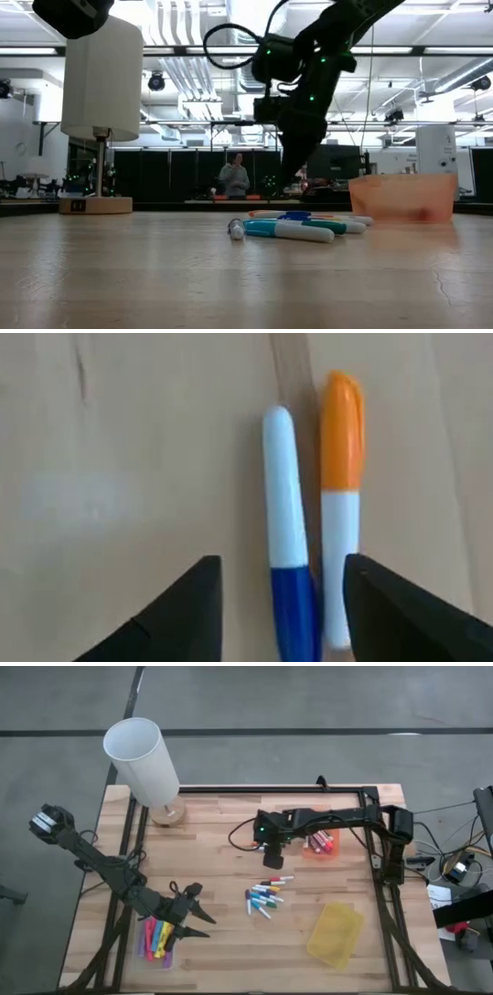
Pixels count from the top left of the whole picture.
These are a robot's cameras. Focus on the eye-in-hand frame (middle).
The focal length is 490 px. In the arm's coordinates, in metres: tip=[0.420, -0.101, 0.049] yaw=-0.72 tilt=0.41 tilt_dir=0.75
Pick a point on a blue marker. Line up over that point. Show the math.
Blue marker: at (285, 584)
Going straight down, the gripper lands at: (272, 566)
Gap right in the picture: about 0.005 m
Gap up in the picture: about -0.005 m
Picture right, in the arm's axes = (cos(yaw), sin(yaw)) = (cos(-0.72), sin(-0.72)) = (0.752, -0.659)
Picture up, in the arm's axes = (-sin(yaw), cos(yaw)) = (0.659, 0.752)
Move = gap right * picture right + gap up * picture up = 0.005 * (0.752, -0.659) + (-0.005) * (0.659, 0.752) = (0.000, -0.007) m
New position = tip + move = (0.420, -0.101) + (0.000, -0.007) = (0.420, -0.108) m
Distance to move = sqrt(0.000^2 + (-0.007)^2) = 0.007 m
Lined up before the move (within 0.02 m)? 0.007 < 0.02, so yes
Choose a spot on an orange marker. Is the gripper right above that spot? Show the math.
Orange marker: at (339, 494)
Going straight down, the gripper lands at: (272, 566)
Gap right in the picture: about 0.021 m
Gap up in the picture: about 0.023 m
Picture right, in the arm's axes = (cos(yaw), sin(yaw)) = (cos(-0.72), sin(-0.72)) = (0.752, -0.659)
Picture up, in the arm's axes = (-sin(yaw), cos(yaw)) = (0.659, 0.752)
Move = gap right * picture right + gap up * picture up = 0.021 * (0.752, -0.659) + 0.023 * (0.659, 0.752) = (0.031, 0.003) m
New position = tip + move = (0.420, -0.101) + (0.031, 0.003) = (0.451, -0.098) m
Distance to move = sqrt(0.031^2 + 0.003^2) = 0.031 m
Lined up (within 0.02 m)? 0.031 >= 0.02, so no
